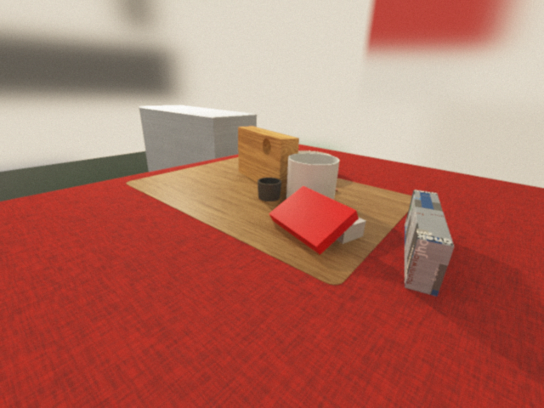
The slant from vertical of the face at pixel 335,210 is 61 deg.
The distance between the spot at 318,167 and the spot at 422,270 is 26 cm.
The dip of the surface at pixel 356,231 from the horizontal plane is 90 deg.
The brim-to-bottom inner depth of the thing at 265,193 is 3 cm.
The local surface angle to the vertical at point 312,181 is 0 deg.
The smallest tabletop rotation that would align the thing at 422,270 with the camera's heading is 24 deg.
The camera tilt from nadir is 67 deg.
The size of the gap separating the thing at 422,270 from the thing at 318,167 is 14 cm.
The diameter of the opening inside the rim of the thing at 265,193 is 4 cm.
